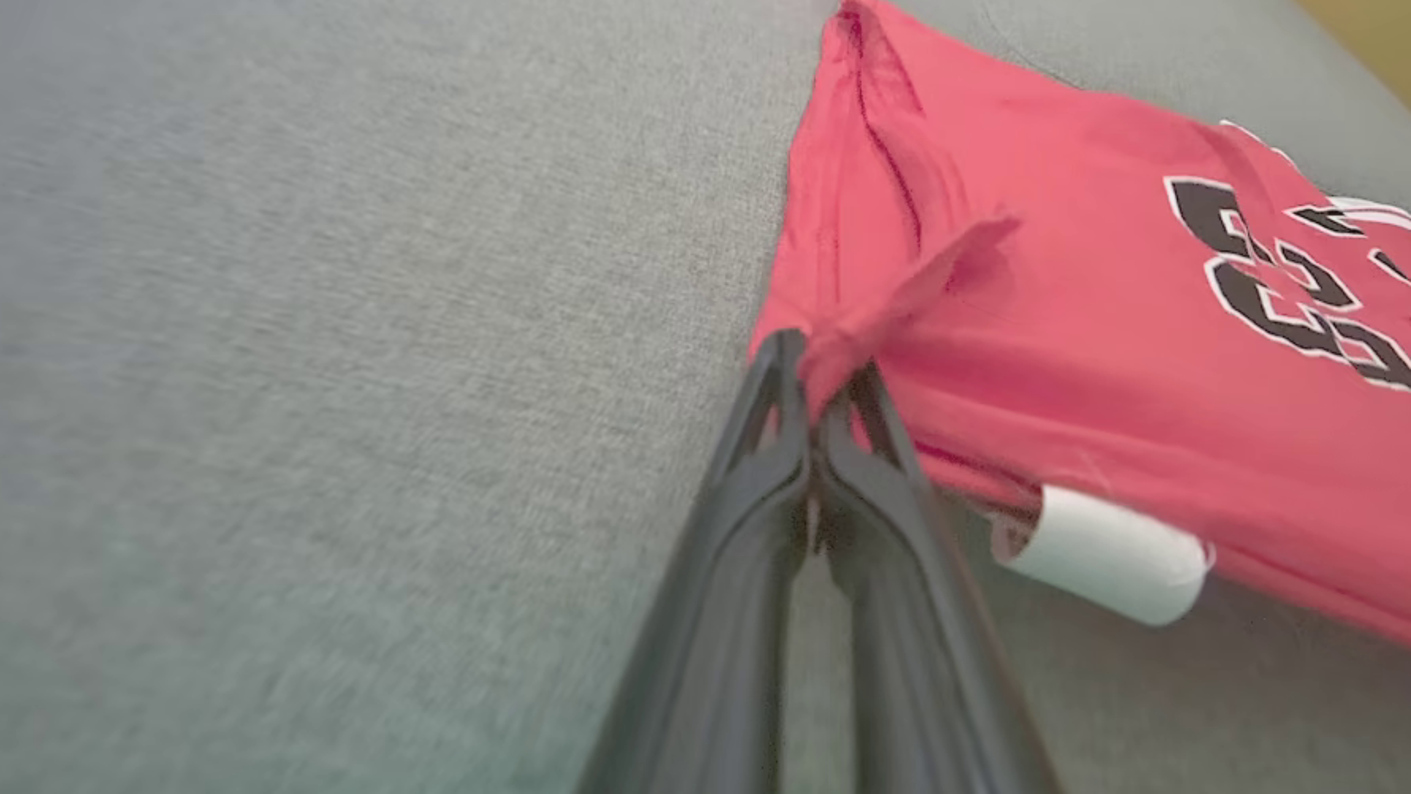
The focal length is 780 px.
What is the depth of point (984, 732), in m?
0.056
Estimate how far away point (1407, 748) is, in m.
0.153
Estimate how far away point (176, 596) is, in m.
0.105
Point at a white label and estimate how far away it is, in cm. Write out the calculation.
Location: (1104, 557)
Opposite edges: (1079, 597), (1115, 506)
Size in pixels = √((1115 - 1079)² + (597 - 506)²) = 98 px
True size ≈ 1.5 cm
Distance = focal length · true size / size in pixels = 780 · 1.5 / 98 = 11.9 cm
